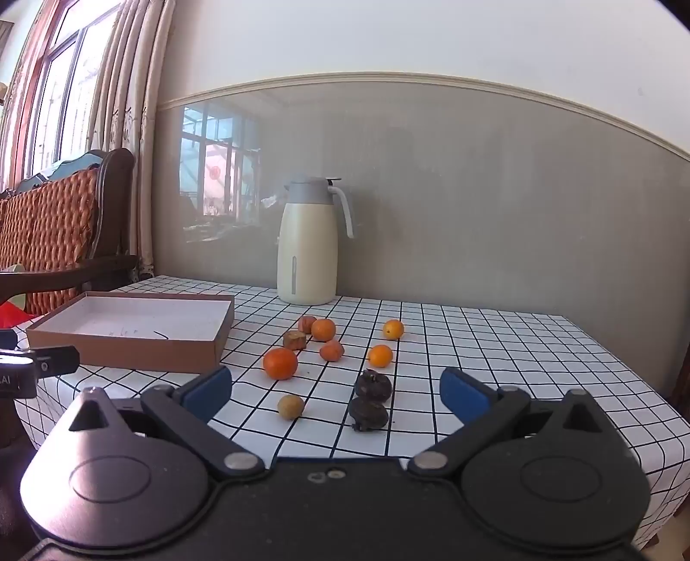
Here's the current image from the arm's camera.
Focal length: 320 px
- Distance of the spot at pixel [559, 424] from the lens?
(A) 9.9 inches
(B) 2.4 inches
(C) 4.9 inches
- (B)
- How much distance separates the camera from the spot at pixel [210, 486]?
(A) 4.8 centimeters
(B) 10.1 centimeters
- (A)
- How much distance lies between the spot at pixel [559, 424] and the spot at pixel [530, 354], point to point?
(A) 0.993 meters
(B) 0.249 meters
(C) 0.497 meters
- (C)
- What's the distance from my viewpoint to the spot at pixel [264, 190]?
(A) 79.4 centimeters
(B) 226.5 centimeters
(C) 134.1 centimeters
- (A)
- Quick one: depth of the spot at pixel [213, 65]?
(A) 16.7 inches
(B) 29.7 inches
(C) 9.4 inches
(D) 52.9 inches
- (B)
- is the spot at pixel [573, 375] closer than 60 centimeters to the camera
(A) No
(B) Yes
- (B)
